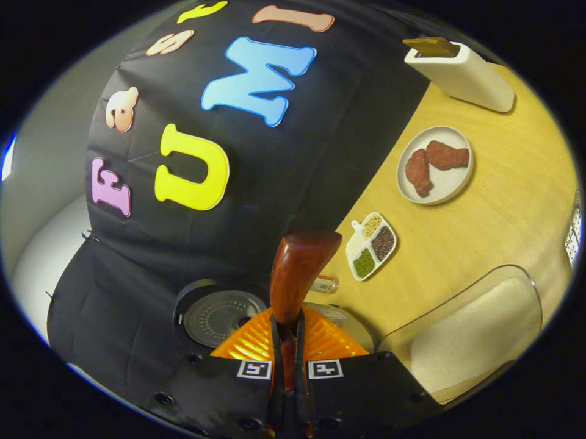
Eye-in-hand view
<question>How far from the camera would you say pixel [280, 269] is? Answer in a sentence.</question>
<answer>The z-distance from the camera to pixel [280, 269] is 0.097 m.</answer>
<question>So how much further back is pixel [292, 88] than pixel [387, 263], then? Answer in a sentence.</question>
<answer>Pixel [292, 88] is more remote from the camera than pixel [387, 263] by 0.063 m.</answer>
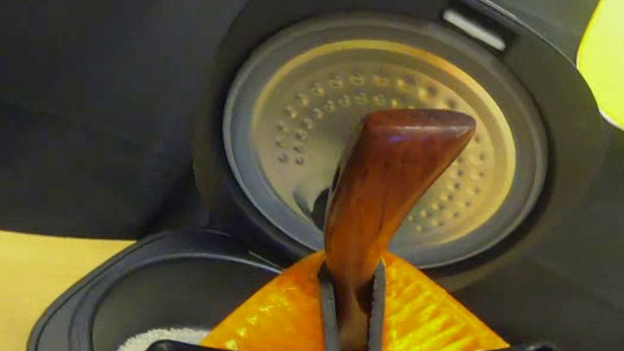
<question>How far from the camera would you say pixel [363, 82] is? Answer in a sentence.</question>
<answer>The z-distance from the camera to pixel [363, 82] is 0.170 m.</answer>
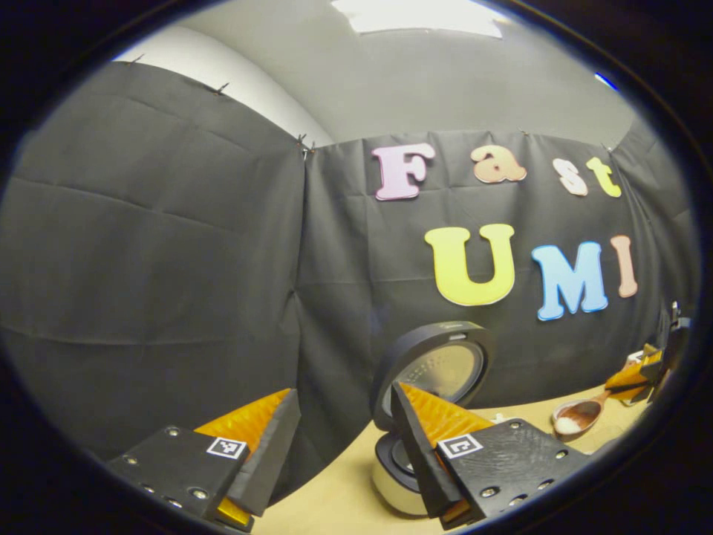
<question>How far from the camera would you say pixel [400, 108] is? Answer in a sentence.</question>
<answer>The z-distance from the camera to pixel [400, 108] is 2.120 m.</answer>
